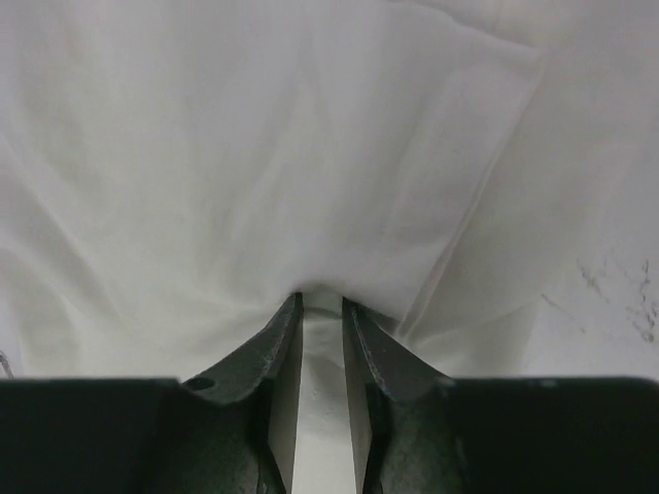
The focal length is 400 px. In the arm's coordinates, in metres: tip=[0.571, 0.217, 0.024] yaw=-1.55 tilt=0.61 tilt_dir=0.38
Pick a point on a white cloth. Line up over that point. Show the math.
White cloth: pixel (211, 159)
Spot straight below the gripper: (323, 301)
Offset right in the picture ≈ -0.041 m
Offset up in the picture ≈ 0.052 m
Picture right, in the arm's axes = (cos(yaw), sin(yaw)) = (cos(-1.55), sin(-1.55)) = (0.021, -1.000)
Picture up, in the arm's axes = (-sin(yaw), cos(yaw)) = (1.000, 0.021)
Move = offset right × picture right + offset up × picture up = -0.041 × (0.021, -1.000) + 0.052 × (1.000, 0.021) = (0.051, 0.042) m
Goal = tip + move = (0.571, 0.217) + (0.051, 0.042) = (0.622, 0.259) m
Length of the move = √(0.051² + 0.042²) = 0.066 m
Already lined up (within 0.02 m)? 0.066 ≥ 0.02, so no
